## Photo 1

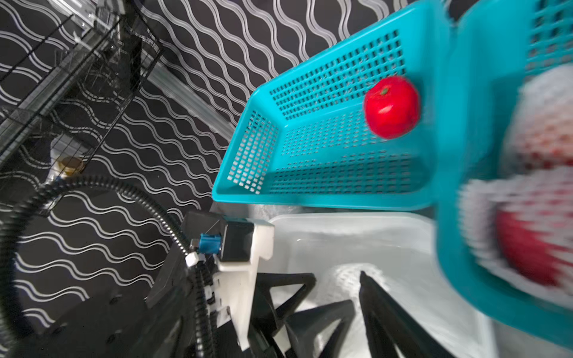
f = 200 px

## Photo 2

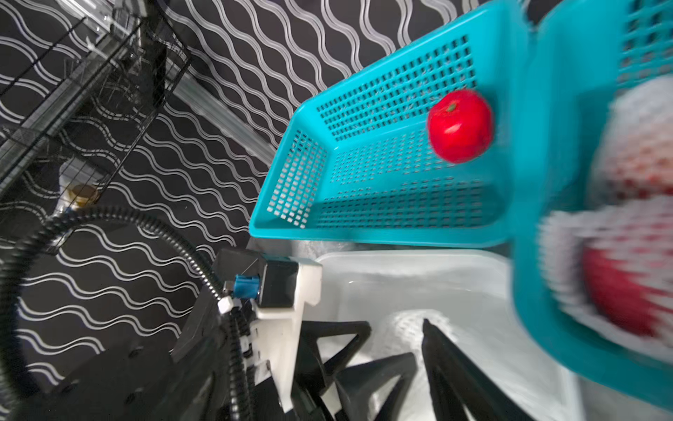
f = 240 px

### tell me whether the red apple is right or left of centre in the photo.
right

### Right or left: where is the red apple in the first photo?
right

